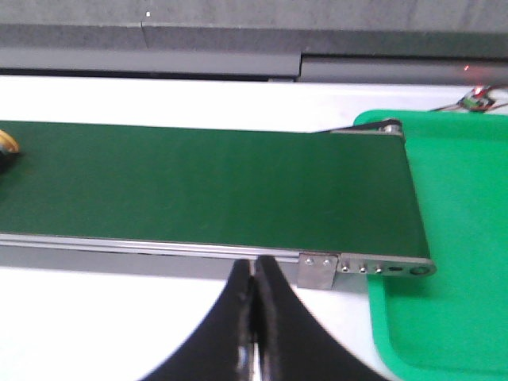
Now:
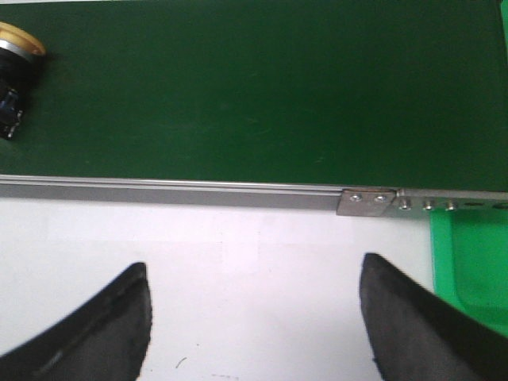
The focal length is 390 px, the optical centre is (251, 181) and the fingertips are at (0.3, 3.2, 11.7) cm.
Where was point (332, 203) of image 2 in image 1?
[293, 273]
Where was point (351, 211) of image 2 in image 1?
[307, 282]
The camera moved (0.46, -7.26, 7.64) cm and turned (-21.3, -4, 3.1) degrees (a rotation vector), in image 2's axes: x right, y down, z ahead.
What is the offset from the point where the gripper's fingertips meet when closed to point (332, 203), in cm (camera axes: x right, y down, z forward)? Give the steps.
Match in image 1: (293, 273)
Lens distortion: small
With the camera's turn undone = (293, 273) rotated by (21.3, 4, -3.1) degrees = (321, 123)
Parallax in y = 123 - 203 = -80 px
Pixels from centre = 123 - 181 = -58 px
Depth = (focal length * move down - pixels from centre * move ahead) / parallax = (390 * (-7.26) - (-58) * 7.64) / (-80) = (-2831.4 - (-443.12)) / (-80) = -2388.28 / (-80) = 29.9 cm
Right of the camera = (x - centre x) * depth / focal length = (332 - 251) * 29.9 / 390 = 6.2 cm
Down from the camera = (y - centre y) * depth / focal length = (203 - 181) * 29.9 / 390 = 1.7 cm
Offset = (right, down, depth) - fingertips = (6.2, 1.7, 29.9) - (0.3, 3.2, 11.7) = (5.9, -1.5, 18.2) cm
Is that point where the fingertips would close? no
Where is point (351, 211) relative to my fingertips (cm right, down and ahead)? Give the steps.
Match in image 1: (307, 282)
Lens distortion: small
With the camera's turn undone = (307, 282) rotated by (21.3, 4, -3.1) degrees = (335, 131)
Parallax in y = 131 - 211 = -80 px
Pixels from centre = 131 - 181 = -50 px
Depth = (focal length * move down - pixels from centre * move ahead) / parallax = (390 * (-7.26) - (-50) * 7.64) / (-80) = (-2831.4 - (-382)) / (-80) = -2449.4 / (-80) = 30.6 cm
Right of the camera = (x - centre x) * depth / focal length = (351 - 251) * 30.6 / 390 = 7.8 cm
Down from the camera = (y - centre y) * depth / focal length = (211 - 181) * 30.6 / 390 = 2.4 cm
Offset = (right, down, depth) - fingertips = (7.8, 2.4, 30.6) - (0.3, 3.2, 11.7) = (7.5, -0.8, 18.9) cm
Is that point where the fingertips would close? no
